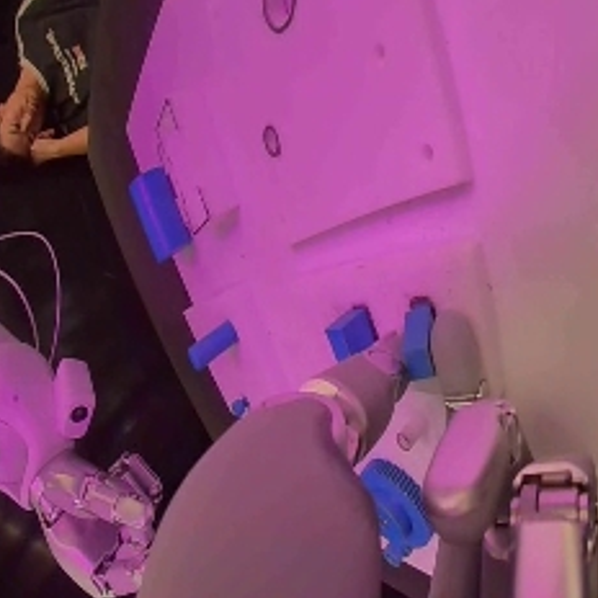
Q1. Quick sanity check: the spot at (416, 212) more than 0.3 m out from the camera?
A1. Nope.

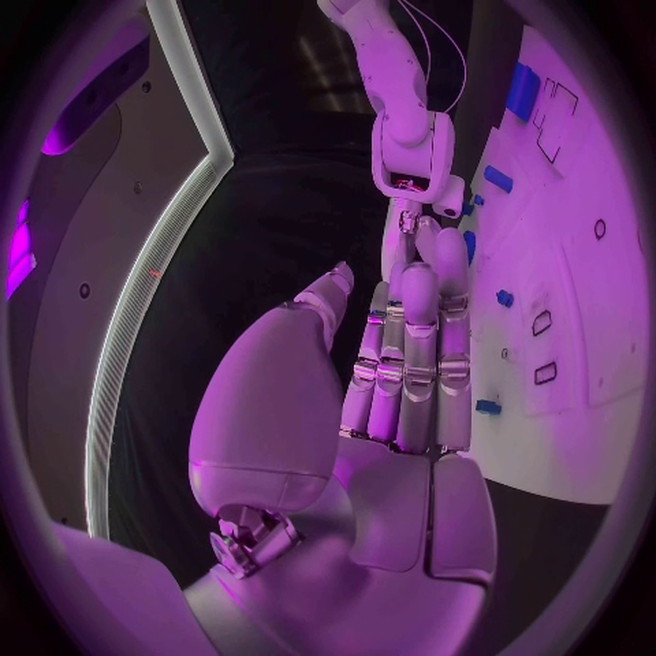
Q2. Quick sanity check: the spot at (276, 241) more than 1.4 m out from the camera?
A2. Nope.

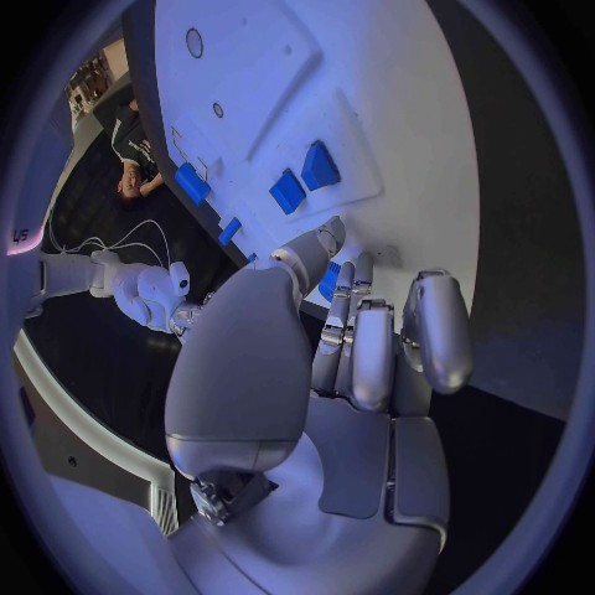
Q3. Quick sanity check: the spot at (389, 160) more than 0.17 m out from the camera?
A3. Nope.

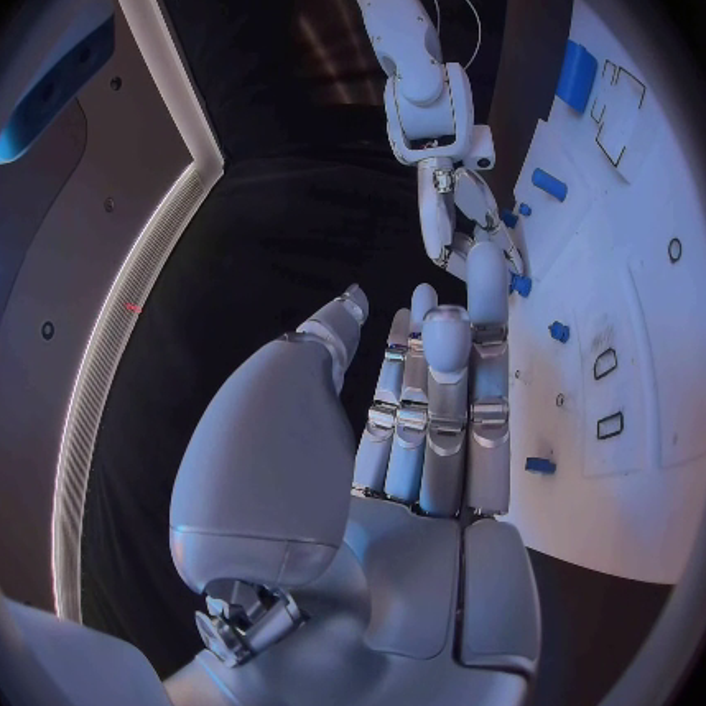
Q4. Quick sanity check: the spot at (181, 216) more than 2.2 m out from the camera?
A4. Nope.

